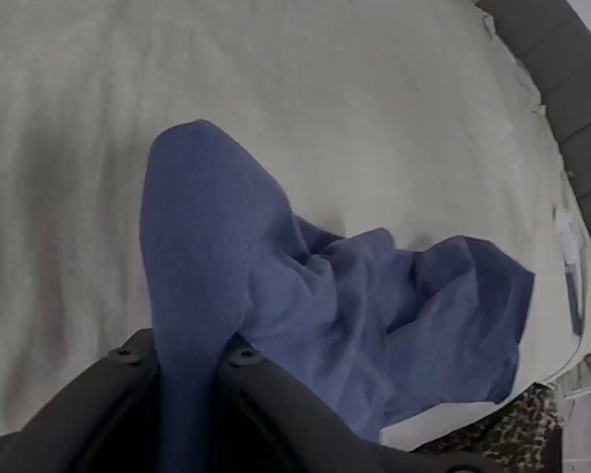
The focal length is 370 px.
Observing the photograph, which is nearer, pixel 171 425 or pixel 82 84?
pixel 171 425

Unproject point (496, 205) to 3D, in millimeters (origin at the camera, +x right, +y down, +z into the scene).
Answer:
(312, -34, 526)

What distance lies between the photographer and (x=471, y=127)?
0.551m

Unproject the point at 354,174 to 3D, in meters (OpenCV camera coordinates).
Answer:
(0.053, -0.053, 0.328)

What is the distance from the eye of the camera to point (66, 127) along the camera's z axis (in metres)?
0.179

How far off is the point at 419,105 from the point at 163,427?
1.558 ft

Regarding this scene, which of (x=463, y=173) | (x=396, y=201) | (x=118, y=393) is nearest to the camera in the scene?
(x=118, y=393)

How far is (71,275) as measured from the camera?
0.542ft

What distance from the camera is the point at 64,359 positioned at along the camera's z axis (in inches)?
6.03

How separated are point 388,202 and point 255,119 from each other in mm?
154

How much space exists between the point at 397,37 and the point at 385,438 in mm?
509

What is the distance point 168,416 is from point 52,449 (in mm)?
39

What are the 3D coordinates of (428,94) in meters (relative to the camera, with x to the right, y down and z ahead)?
(0.200, -0.191, 0.490)

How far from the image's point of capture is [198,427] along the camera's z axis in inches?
3.52

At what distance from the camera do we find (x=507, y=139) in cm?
65.0

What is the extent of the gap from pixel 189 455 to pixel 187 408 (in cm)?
1.5

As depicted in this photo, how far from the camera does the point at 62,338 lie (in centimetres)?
15.5

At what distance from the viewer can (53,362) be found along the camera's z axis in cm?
14.9

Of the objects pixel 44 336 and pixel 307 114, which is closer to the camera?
pixel 44 336

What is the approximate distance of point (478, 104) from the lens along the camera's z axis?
613mm

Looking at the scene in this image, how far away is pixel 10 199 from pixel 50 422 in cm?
14.9

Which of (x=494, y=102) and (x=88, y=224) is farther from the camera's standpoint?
(x=494, y=102)

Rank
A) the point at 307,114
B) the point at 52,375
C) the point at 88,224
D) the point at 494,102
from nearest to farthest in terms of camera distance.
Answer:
1. the point at 52,375
2. the point at 88,224
3. the point at 307,114
4. the point at 494,102
